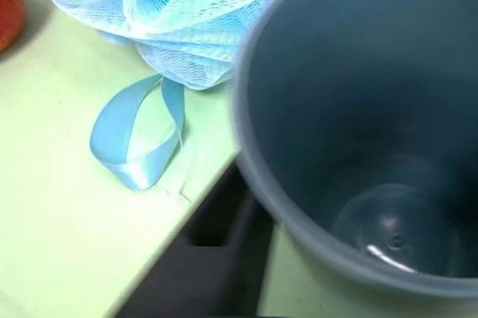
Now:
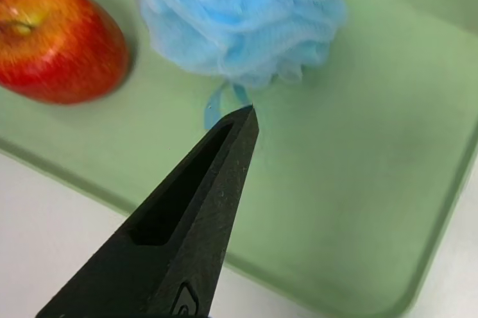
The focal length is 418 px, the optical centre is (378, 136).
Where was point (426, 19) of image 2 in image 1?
hidden
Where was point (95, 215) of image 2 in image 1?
out of view
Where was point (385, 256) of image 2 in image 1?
out of view
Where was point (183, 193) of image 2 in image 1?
on the gripper
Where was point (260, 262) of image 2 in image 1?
out of view
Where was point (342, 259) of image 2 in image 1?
out of view
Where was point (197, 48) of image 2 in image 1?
out of view
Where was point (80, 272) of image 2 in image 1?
on the gripper
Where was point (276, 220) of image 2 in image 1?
out of view
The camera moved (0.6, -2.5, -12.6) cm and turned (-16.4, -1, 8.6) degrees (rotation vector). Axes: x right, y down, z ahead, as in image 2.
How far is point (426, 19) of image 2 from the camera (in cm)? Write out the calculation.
Match in image 1: hidden, so can't triangulate
Estimated depth ~ 32.1 cm
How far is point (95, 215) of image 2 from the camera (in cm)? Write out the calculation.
Match in image 1: out of view, so can't triangulate
Estimated depth ~ 28.9 cm
